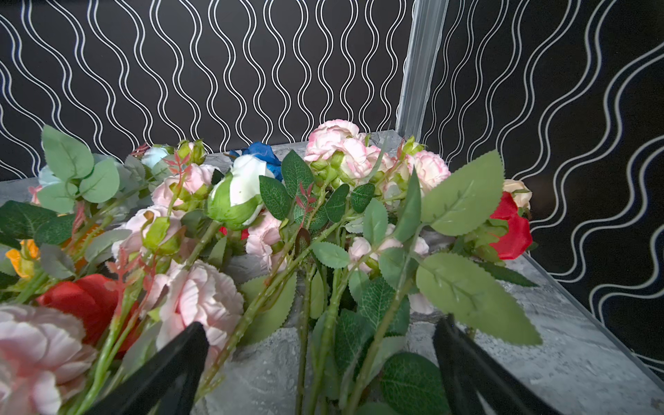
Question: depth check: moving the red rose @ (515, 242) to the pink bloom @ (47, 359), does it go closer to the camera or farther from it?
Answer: Closer

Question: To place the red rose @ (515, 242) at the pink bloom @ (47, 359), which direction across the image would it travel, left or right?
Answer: Left

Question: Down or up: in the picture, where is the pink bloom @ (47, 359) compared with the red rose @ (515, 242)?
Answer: Down

